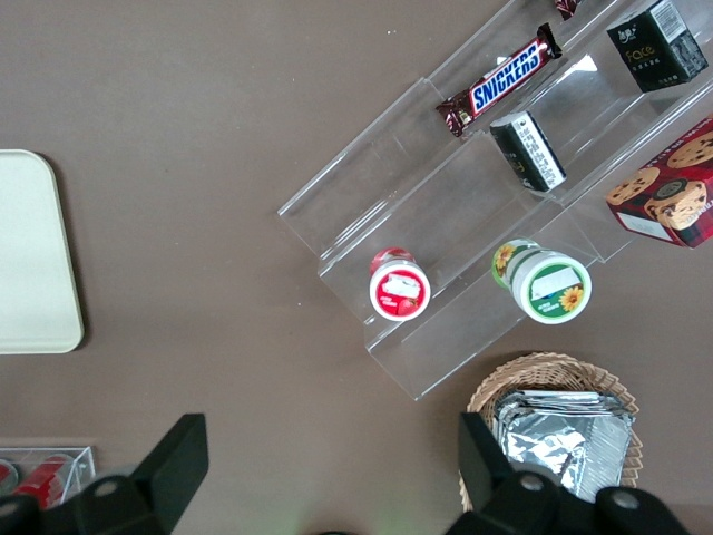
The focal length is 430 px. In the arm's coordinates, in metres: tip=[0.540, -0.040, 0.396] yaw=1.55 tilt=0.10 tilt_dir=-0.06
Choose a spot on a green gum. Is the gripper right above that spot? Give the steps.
Green gum: pixel (546, 284)
Going straight down, the gripper lands at: (355, 246)
Error right in the picture ≈ 0.148 m
Error up in the picture ≈ -0.002 m
Picture right, in the arm's axes = (cos(yaw), sin(yaw)) = (cos(1.55), sin(1.55)) = (0.021, 1.000)
Picture up, in the arm's axes = (-sin(yaw), cos(yaw)) = (-1.000, 0.021)
Move = error right × picture right + error up × picture up = 0.148 × (0.021, 1.000) + (-0.002) × (-1.000, 0.021) = (0.005, 0.148) m
Goal = tip + move = (0.540, -0.040) + (0.005, 0.148) = (0.545, 0.108) m
Length of the move = √(0.005² + 0.148²) = 0.148 m
Lined up (within 0.02 m)? 0.148 ≥ 0.02, so no
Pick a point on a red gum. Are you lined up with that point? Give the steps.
Red gum: pixel (400, 288)
Going straight down, the gripper lands at: (355, 246)
Error right in the picture ≈ 0.042 m
Error up in the picture ≈ -0.021 m
Picture right, in the arm's axes = (cos(yaw), sin(yaw)) = (cos(1.55), sin(1.55)) = (0.021, 1.000)
Picture up, in the arm's axes = (-sin(yaw), cos(yaw)) = (-1.000, 0.021)
Move = error right × picture right + error up × picture up = 0.042 × (0.021, 1.000) + (-0.021) × (-1.000, 0.021) = (0.022, 0.042) m
Goal = tip + move = (0.540, -0.040) + (0.022, 0.042) = (0.562, 0.002) m
Length of the move = √(0.022² + 0.042²) = 0.047 m
Lined up (within 0.02 m)? 0.047 ≥ 0.02, so no
